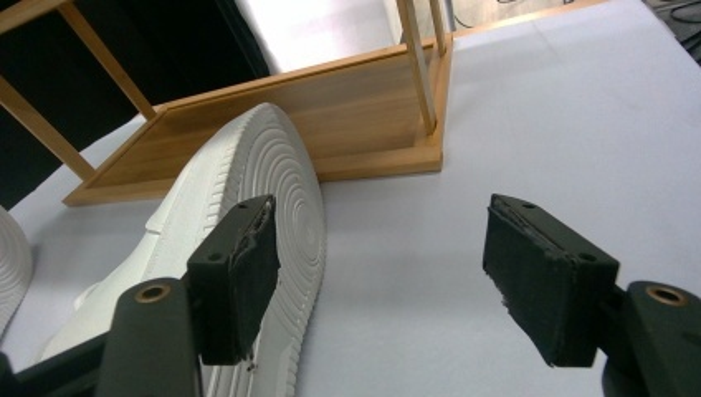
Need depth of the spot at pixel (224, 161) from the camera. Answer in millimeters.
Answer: roughly 165 millimeters
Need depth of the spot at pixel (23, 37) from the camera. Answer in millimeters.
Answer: roughly 1187 millimeters
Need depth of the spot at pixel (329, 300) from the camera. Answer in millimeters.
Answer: roughly 218 millimeters
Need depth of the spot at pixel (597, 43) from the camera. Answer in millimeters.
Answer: roughly 310 millimeters
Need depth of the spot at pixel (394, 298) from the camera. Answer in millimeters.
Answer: roughly 205 millimeters
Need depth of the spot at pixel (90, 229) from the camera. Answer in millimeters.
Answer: roughly 388 millimeters
